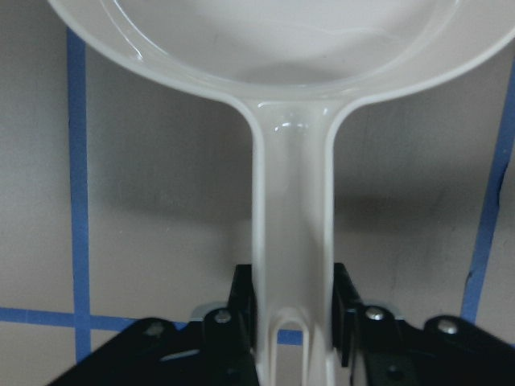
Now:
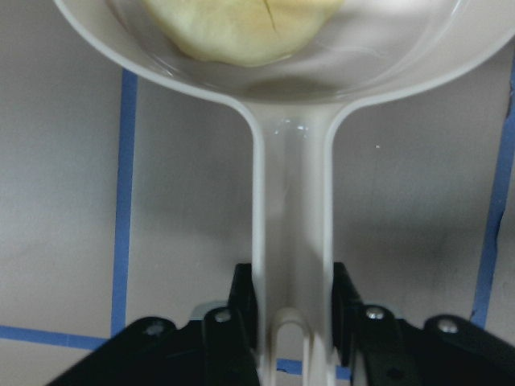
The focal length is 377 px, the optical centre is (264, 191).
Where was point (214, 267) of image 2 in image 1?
[186, 232]
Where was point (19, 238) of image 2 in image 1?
out of view
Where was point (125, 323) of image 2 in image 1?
[89, 297]
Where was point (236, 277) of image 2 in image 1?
on the gripper
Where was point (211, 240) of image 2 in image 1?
[181, 201]
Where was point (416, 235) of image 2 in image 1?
[411, 191]
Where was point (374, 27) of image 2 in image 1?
out of view
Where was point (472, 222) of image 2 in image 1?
[473, 175]
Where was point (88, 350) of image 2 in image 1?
[51, 326]
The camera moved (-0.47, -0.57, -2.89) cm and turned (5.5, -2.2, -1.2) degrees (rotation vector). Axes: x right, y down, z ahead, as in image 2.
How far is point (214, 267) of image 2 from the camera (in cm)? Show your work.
Match in image 1: (186, 232)
Lens distortion: small
With the camera's turn undone = (186, 232) rotated by (-5.5, 2.2, 1.2) degrees = (199, 267)
Parallax in x = 199 - 214 = -15 px
Pixels from centre = 199 - 264 = -65 px
Depth = (focal length * move right - pixels from centre * move ahead) / parallax = (377 * (-0.47) - (-65) * (-2.89)) / (-15) = (-177.19 - 187.85) / (-15) = -365.04 / (-15) = 24.3 cm
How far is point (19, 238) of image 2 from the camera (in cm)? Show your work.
Match in image 1: out of view, so can't triangulate
Depth ≈ 24.9 cm
